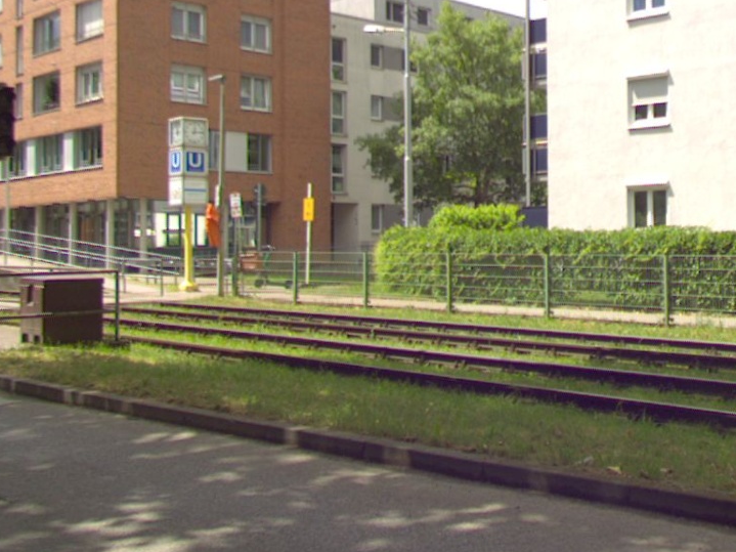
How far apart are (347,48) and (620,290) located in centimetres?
3859

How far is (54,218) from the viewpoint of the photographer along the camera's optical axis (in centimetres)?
5288

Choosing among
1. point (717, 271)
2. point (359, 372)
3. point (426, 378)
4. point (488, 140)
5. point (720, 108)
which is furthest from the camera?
point (488, 140)

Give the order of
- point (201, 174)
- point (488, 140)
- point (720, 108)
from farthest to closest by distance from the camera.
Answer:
1. point (488, 140)
2. point (201, 174)
3. point (720, 108)

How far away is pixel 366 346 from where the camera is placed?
13.8 meters

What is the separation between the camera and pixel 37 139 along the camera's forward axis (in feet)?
172

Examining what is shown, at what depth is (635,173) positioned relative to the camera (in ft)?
83.1

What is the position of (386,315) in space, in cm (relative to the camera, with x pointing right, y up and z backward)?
(38, -72, -1964)

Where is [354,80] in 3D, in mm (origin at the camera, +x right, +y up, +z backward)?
(-610, 10148, -54946)

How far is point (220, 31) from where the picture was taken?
1916 inches

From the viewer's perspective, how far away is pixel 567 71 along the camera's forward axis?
2685 cm

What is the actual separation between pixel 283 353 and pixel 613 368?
4.92 m

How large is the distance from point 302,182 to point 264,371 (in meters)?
40.7

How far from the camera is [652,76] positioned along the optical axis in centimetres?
2487

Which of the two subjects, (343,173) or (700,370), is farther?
(343,173)

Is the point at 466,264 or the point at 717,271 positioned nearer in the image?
the point at 717,271

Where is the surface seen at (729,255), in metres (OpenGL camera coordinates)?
(6.07, 0.31, -16.54)

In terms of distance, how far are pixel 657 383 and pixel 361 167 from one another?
45.7 metres

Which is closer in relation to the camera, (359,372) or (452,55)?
(359,372)

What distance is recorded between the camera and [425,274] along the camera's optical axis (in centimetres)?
2271

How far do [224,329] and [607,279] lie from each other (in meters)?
6.62

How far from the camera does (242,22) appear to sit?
49642mm

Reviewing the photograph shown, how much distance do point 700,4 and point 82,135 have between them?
32457mm
